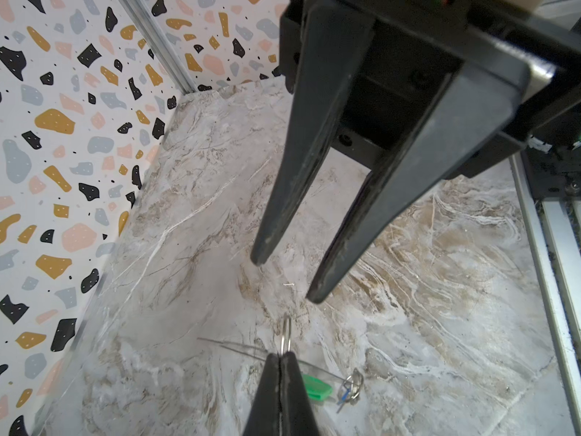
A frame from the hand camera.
How far do you reckon the blue key located at <344, 396> is from the spot at pixel <413, 382>, in cm? Roughly is fine. Format: JSON
Answer: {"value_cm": 8}
Can you tell how far the blue key located at <344, 396> is from the camera, in cm? Roughly is fine. Format: JSON
Answer: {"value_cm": 30}
distance from camera to the spot at pixel <455, 373>, in cm? Roughly is fine. Format: JSON
Answer: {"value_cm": 28}
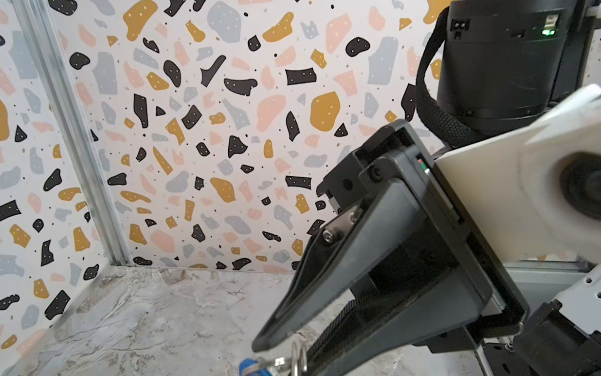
How far do you reckon the spot at pixel <75, 126> is from the spot at pixel <62, 41>, in cm? Roughly is fine. Format: JSON
Answer: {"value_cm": 14}
Can you tell how far the spot at pixel <62, 346> is from the camera, in cm? Roughly is fine. Format: JSON
Answer: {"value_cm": 51}
distance from camera to the spot at pixel <75, 126>, in cm? Roughly is fine. Format: JSON
Answer: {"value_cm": 64}
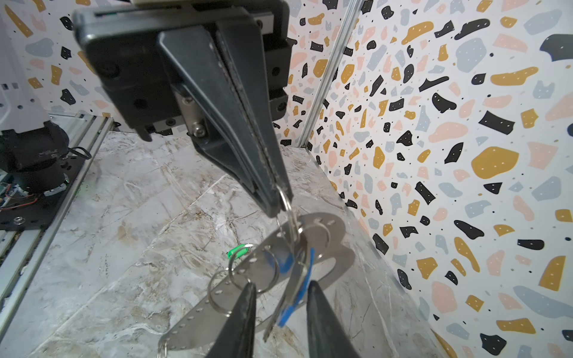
How far do you reckon the spot at pixel <495, 248> is from the spot at pixel <450, 23>, in cm? Roughly is fine. Format: JSON
Answer: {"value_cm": 46}
Can you tell how far the spot at pixel <51, 330> is from the camera, in cm? Roughly is fine. Format: JSON
Answer: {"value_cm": 28}
distance from camera to the spot at pixel <134, 230>, in cm? Roughly is fine. Format: JSON
Answer: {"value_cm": 42}
